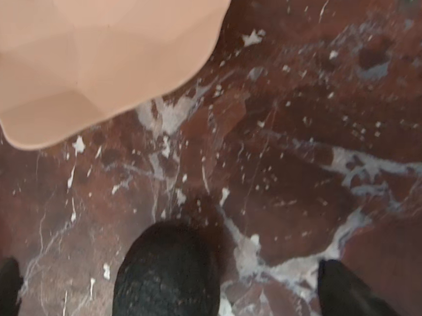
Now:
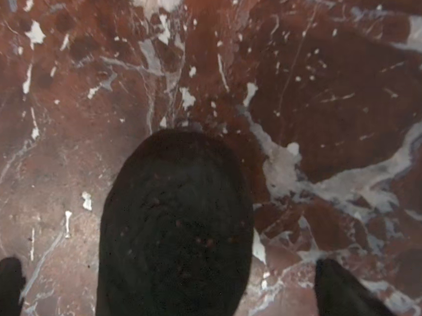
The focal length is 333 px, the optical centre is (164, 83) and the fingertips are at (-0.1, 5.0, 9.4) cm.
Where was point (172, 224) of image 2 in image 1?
[157, 289]
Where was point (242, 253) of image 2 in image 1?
[205, 313]
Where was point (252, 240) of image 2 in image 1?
[217, 306]
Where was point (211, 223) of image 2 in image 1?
[184, 289]
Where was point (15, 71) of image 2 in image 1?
[62, 170]
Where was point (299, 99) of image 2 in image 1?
[258, 202]
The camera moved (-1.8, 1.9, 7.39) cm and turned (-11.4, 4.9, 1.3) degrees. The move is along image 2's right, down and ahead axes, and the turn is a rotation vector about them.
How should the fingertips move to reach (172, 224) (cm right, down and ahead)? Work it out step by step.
Match in image 1: (157, 289)
Lens distortion: small
Corrected for the turn = (157, 289) rotated by (11.4, -4.9, -1.3) degrees = (134, 208)
Shift in x = 134 - 172 = -38 px
Pixels from centre = 134 - 164 = -30 px
Depth = (focal length * move right - pixels from centre * move ahead) / shift = (333 * (-1.8) - (-30) * 7.39) / (-38) = (-599.4 - (-221.7)) / (-38) = -377.7 / (-38) = 9.9 cm
Right of the camera: about 0.2 cm
Down from the camera: about 3.9 cm
Offset = (right, down, depth) - fingertips = (0.2, 3.9, 9.9) - (-0.1, 5.0, 9.4) = (0.3, -1.1, 0.5) cm
Would the fingertips close on that exact spot? maybe
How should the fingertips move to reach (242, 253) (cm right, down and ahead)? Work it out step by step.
Match in image 1: (205, 313)
Lens distortion: small
Corrected for the turn = (205, 313) rotated by (11.4, -4.9, -1.3) degrees = (177, 224)
Shift in x = 177 - 242 = -65 px
Pixels from centre = 177 - 164 = 13 px
Depth = (focal length * move right - pixels from centre * move ahead) / shift = (333 * (-1.8) - 13 * 7.39) / (-65) = (-599.4 - 96.07) / (-65) = -695.47 / (-65) = 10.7 cm
Right of the camera: about 2.5 cm
Down from the camera: about 5.1 cm
Offset = (right, down, depth) - fingertips = (2.5, 5.1, 10.7) - (-0.1, 5.0, 9.4) = (2.6, 0.1, 1.3) cm
Would the fingertips close on that exact spot? maybe
